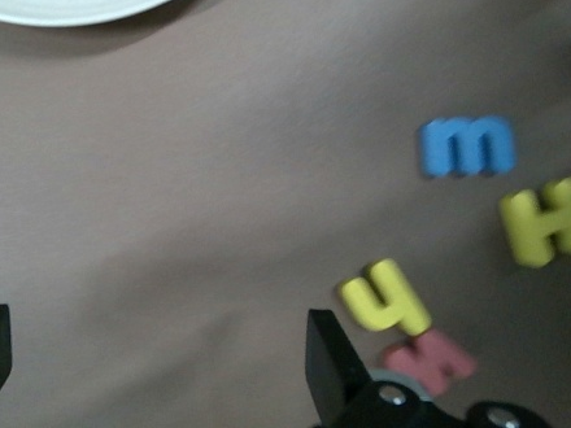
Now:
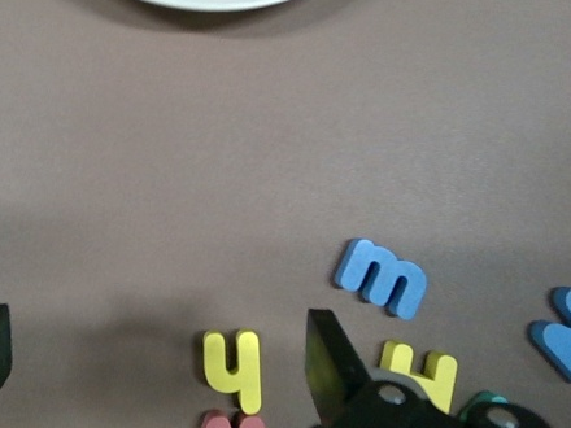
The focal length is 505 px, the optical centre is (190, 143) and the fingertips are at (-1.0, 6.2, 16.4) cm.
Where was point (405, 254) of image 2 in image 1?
[477, 113]
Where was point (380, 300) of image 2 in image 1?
[475, 166]
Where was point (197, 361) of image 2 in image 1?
[348, 313]
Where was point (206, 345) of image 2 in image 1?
[346, 296]
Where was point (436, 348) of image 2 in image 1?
[550, 179]
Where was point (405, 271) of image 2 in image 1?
[484, 128]
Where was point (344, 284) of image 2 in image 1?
[434, 172]
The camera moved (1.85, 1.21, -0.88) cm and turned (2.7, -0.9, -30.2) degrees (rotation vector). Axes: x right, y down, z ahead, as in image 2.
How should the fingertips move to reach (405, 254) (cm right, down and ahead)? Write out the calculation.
Same point in image 1: (477, 113)
Lens distortion: small
Corrected for the turn = (477, 113) rotated by (-2.7, 0.9, 30.2) degrees = (458, 288)
Parallax in x = 458 - 405 = 53 px
Pixels from centre = 458 - 190 = 268 px
Depth = (focal length × move right - pixels from centre × move ahead) / parallax = (505 × 1.85 - 268 × (-0.88)) / 53 = (934.25 - (-235.84)) / 53 = 1170.09 / 53 = 22.1 cm
Right of the camera = (x - centre x) × depth / focal length = (405 - 190) × 22.1 / 505 = 9.4 cm
Down from the camera = (y - centre y) × depth / focal length = (254 - 143) × 22.1 / 505 = 4.9 cm
From the fingertips = (right, down, depth) - fingertips = (9.4, 4.9, 22.1) - (-1.0, 6.2, 16.4) = (10.4, -1.3, 5.7) cm
Between the fingers? no
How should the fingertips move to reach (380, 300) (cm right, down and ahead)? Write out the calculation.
Same point in image 1: (475, 166)
Lens distortion: small
Corrected for the turn = (475, 166) rotated by (-2.7, 0.9, 30.2) degrees = (431, 334)
Parallax in x = 431 - 380 = 51 px
Pixels from centre = 431 - 190 = 241 px
Depth = (focal length × move right - pixels from centre × move ahead) / parallax = (505 × 1.85 - 241 × (-0.88)) / 51 = (934.25 - (-212.08)) / 51 = 1146.33 / 51 = 22.5 cm
Right of the camera = (x - centre x) × depth / focal length = (380 - 190) × 22.5 / 505 = 8.5 cm
Down from the camera = (y - centre y) × depth / focal length = (300 - 143) × 22.5 / 505 = 7.0 cm
From the fingertips = (right, down, depth) - fingertips = (8.5, 7.0, 22.5) - (-1.0, 6.2, 16.4) = (9.5, 0.8, 6.1) cm
Between the fingers? no
